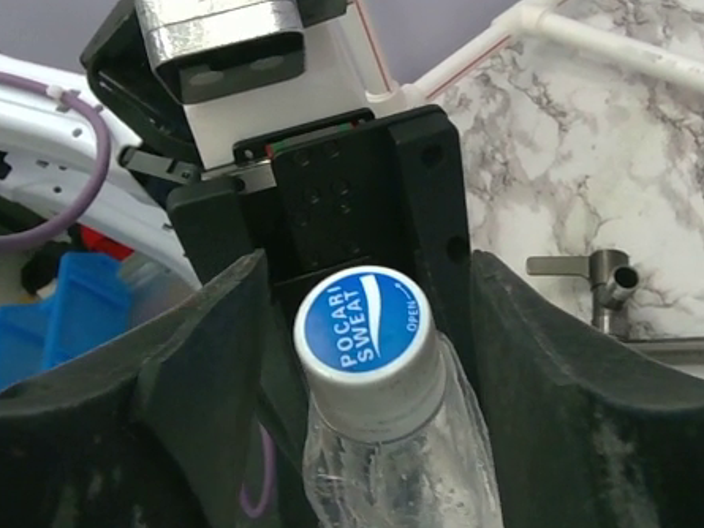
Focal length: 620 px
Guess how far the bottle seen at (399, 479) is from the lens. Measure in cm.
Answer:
14.3 centimetres
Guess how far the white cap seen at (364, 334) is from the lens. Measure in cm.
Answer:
12.7 centimetres
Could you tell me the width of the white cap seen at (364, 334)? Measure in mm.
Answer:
27 millimetres
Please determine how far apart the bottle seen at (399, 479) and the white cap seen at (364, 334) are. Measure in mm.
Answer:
42 millimetres
